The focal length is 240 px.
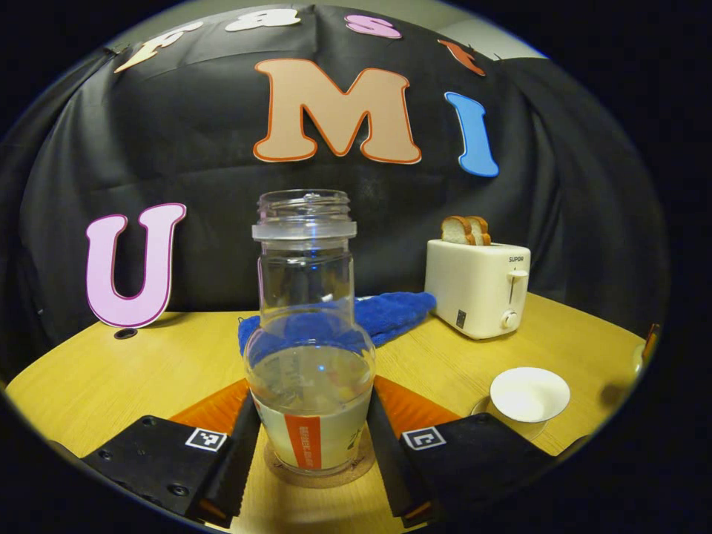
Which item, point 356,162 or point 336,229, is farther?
point 356,162

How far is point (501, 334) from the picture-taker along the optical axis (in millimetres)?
315

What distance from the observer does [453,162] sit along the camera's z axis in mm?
488

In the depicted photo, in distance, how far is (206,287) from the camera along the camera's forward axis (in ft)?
1.33

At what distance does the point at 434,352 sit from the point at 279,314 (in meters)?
0.29

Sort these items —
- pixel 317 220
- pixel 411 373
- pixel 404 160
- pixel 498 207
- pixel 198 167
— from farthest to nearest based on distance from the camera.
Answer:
1. pixel 498 207
2. pixel 404 160
3. pixel 198 167
4. pixel 411 373
5. pixel 317 220

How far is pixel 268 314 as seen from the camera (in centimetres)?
8.4

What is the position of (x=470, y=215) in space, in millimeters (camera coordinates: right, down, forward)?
(294, -146, 540)

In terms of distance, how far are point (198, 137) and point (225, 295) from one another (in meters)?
0.38

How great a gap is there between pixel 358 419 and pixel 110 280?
1.738ft

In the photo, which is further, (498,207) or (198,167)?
(498,207)

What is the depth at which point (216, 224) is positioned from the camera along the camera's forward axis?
1.247 feet

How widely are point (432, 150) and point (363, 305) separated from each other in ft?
1.38

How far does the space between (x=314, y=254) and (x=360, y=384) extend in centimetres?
6.4

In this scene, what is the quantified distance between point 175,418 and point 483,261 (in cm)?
36.7

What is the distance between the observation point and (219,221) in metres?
0.38

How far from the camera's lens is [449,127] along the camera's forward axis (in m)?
0.47

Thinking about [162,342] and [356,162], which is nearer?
[162,342]

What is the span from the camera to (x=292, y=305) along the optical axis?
81mm

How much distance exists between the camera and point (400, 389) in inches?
4.36

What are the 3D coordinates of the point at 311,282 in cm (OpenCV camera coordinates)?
(-1.5, 0.6, 8.0)

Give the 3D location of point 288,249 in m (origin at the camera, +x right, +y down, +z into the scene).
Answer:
(-0.022, -0.007, 0.075)

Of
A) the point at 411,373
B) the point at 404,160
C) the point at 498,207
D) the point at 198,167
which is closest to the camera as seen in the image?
the point at 411,373
